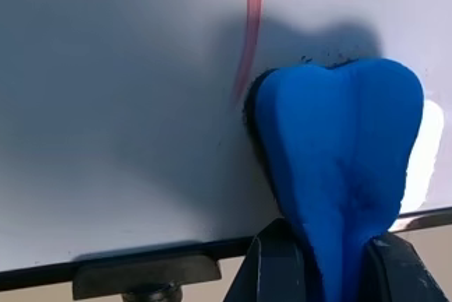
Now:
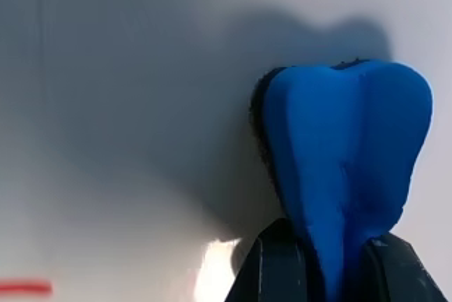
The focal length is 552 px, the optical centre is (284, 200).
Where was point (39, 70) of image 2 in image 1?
out of view
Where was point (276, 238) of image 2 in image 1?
on the gripper
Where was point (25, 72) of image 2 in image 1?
out of view
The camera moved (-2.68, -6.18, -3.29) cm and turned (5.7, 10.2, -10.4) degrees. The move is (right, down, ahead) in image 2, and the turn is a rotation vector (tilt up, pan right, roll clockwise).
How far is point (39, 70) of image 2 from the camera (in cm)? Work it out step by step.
In image 1: out of view, so can't triangulate
Depth: about 11.1 cm
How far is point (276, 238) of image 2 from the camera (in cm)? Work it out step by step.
In image 1: it moves with the camera, so can't triangulate
Depth: about 11.2 cm
